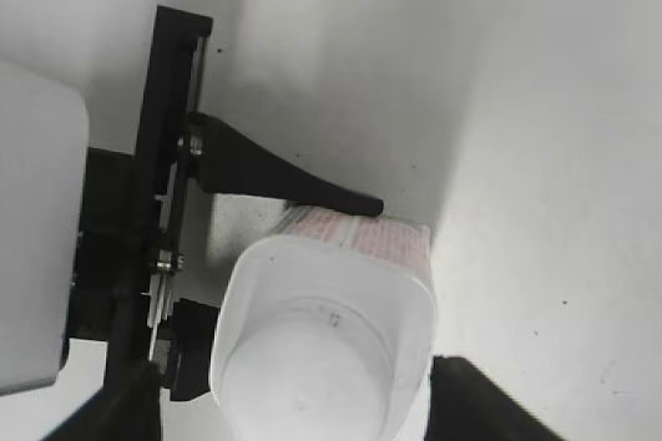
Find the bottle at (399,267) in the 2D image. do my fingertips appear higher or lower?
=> Lower.
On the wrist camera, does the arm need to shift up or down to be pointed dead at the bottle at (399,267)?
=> Up.
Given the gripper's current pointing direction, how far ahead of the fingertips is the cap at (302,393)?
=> 12 mm.
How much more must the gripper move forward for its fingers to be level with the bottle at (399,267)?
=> 44 mm.
